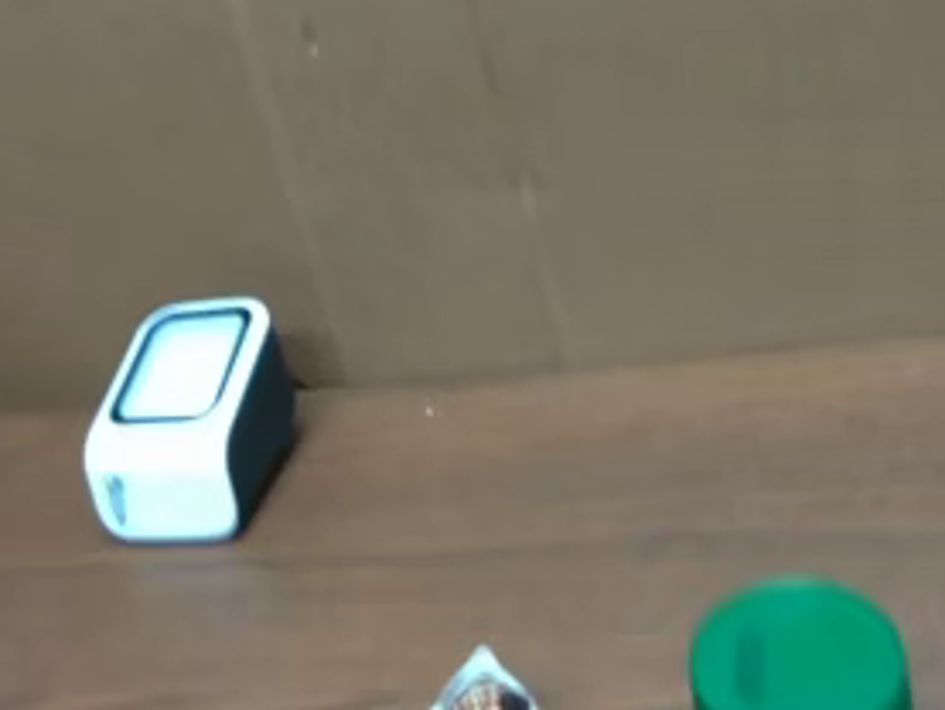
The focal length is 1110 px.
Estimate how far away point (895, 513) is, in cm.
50.4
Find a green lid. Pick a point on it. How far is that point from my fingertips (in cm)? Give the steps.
Where the fingertips would meet: pixel (496, 668), depth ≈ 9.5 cm
Green lid: pixel (800, 674), depth ≈ 32.9 cm
Forward = object depth - fingertip depth = 32.9 - 9.5 = 23.4 cm
Right of the fingertips ≈ 9.0 cm
Down from the fingertips ≈ 8.8 cm
Straight-line distance = √(forward² + right² + down²) = √(23.4² + 9.0² + 8.8²) = 26.6 cm
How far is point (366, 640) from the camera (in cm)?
50.8
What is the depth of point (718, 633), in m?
0.350
